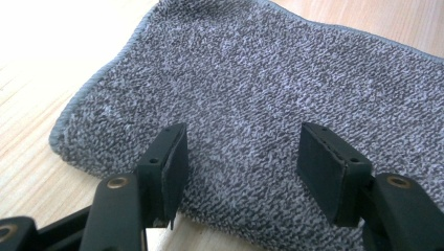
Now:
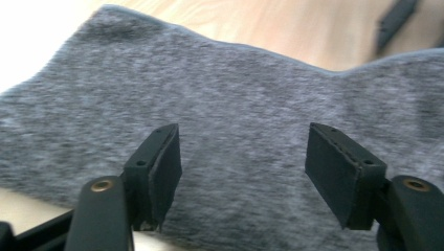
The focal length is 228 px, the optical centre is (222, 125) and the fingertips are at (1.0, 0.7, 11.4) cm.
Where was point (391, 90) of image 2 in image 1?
out of view
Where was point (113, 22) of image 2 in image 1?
out of view
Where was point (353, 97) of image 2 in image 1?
out of view
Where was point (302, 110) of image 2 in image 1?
[422, 110]
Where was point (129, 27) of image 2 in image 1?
[215, 3]
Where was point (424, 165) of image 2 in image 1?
out of view
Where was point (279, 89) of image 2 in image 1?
[392, 82]
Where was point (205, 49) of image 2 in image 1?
[301, 31]
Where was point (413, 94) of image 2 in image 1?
out of view
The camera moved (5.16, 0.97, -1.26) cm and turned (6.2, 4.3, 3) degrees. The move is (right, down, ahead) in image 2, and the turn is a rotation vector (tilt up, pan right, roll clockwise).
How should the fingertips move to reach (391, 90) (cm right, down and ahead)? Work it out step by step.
In image 1: out of view, so can't triangulate
Depth ≈ 14.3 cm
Right of the camera = (x − centre x) × depth / focal length = (391 − 222) × 14.3 / 228 = 10.6 cm
Down from the camera = (y − centre y) × depth / focal length = (90 − 125) × 14.3 / 228 = -2.2 cm
Offset = (right, down, depth) − fingertips = (10.6, -2.2, 14.3) − (1.0, 0.7, 11.4) = (9.6, -2.9, 2.9) cm
Between the fingers? no
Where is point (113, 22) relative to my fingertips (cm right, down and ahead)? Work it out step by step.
In image 1: out of view, so can't triangulate
Depth ≈ 17.6 cm
Right of the camera ≈ -8.5 cm
Down from the camera ≈ -8.1 cm
Offset = (right, down, depth) − fingertips = (-8.5, -8.1, 17.6) − (1.0, 0.7, 11.4) = (-9.5, -8.8, 6.2) cm
Between the fingers? no
